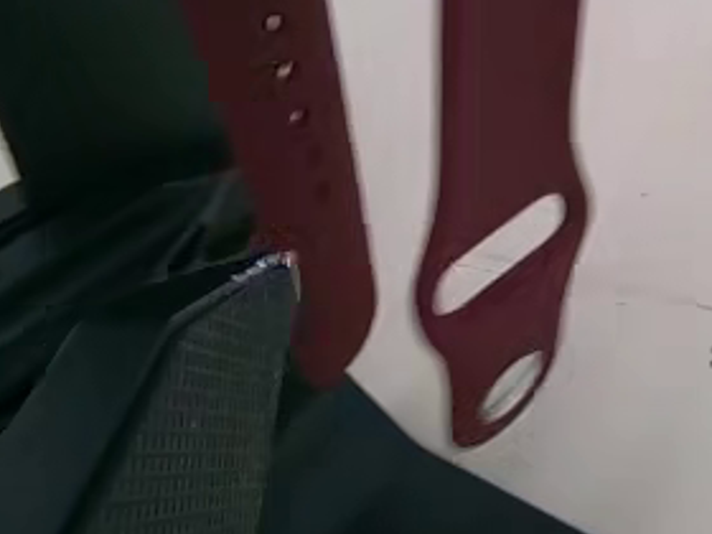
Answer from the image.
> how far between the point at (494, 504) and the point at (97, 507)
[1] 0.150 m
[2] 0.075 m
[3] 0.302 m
[1]
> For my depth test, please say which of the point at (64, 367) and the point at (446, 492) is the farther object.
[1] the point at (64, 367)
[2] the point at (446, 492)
[2]
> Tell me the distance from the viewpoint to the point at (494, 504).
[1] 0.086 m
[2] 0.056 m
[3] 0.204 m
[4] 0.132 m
[3]
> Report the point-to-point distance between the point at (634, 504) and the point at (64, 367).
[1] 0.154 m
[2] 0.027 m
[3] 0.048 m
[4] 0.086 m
[1]
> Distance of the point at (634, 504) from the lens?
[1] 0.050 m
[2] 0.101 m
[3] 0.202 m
[3]
